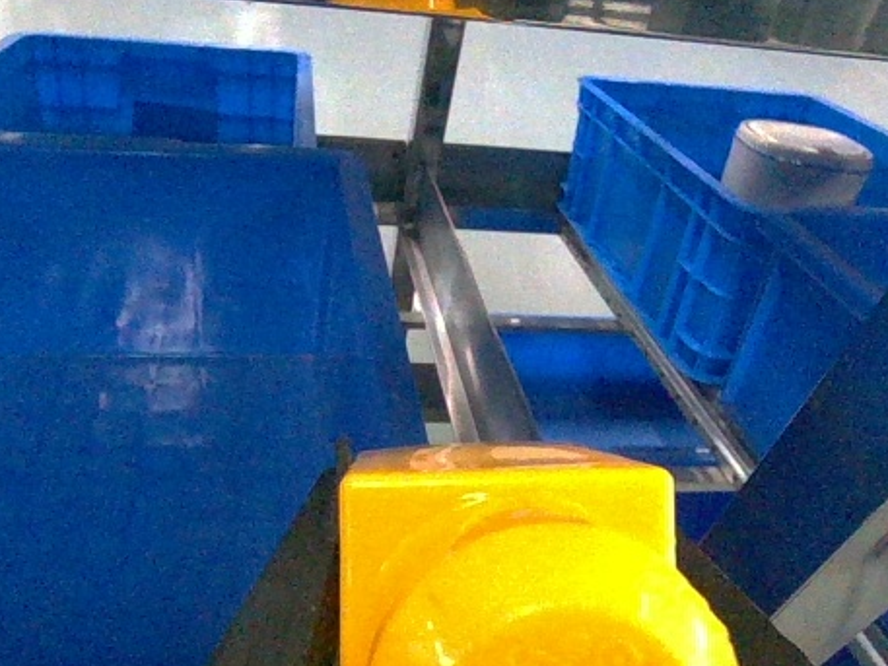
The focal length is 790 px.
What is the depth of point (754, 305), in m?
0.618
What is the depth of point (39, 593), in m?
0.435
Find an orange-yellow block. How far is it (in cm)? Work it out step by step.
Position in the image: (527, 620)
Opposite edges: (341, 608), (710, 608)
Size in pixels = 710 − 341 = 369 px
Physical size ≈ 3.1 cm
Depth = focal length × physical size / size in pixels = 790 × 3.1 / 369 = 6.6 cm
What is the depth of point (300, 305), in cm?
59.1
